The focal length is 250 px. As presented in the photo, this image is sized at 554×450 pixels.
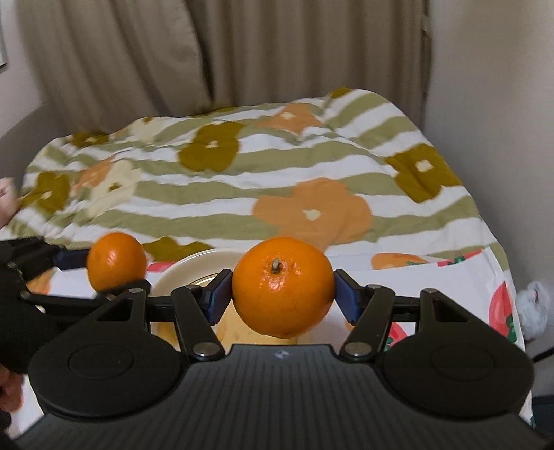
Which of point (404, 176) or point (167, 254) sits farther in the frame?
point (404, 176)

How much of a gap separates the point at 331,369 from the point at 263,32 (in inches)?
47.79

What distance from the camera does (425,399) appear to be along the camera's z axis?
35mm

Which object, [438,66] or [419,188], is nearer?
[419,188]

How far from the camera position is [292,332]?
0.116 m

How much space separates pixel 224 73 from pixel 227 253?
39.47 inches

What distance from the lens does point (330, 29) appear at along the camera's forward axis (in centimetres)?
91.5

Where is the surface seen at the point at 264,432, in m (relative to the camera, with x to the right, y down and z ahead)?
(-0.003, 0.038, 0.033)

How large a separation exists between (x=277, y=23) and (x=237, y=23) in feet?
0.567

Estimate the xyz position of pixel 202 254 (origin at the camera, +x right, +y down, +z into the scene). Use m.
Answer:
(-0.094, 0.050, 0.299)

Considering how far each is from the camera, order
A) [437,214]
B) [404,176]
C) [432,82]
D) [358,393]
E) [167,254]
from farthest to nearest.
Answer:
[432,82]
[404,176]
[167,254]
[437,214]
[358,393]

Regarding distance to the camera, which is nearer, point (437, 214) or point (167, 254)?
point (437, 214)

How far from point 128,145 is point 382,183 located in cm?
111.5

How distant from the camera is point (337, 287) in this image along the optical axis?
0.122m

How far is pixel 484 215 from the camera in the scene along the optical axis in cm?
73.0

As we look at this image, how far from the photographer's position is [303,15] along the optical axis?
871 millimetres

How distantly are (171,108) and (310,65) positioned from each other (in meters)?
0.692

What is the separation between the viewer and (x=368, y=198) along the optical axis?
609 millimetres

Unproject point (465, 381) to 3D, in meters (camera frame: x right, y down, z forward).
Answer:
(0.040, 0.037, 0.036)

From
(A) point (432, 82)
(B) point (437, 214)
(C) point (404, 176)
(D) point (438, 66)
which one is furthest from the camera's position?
(A) point (432, 82)

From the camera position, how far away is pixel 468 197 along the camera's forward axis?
51.8cm

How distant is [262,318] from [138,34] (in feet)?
4.326

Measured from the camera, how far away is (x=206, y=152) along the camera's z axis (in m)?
0.846
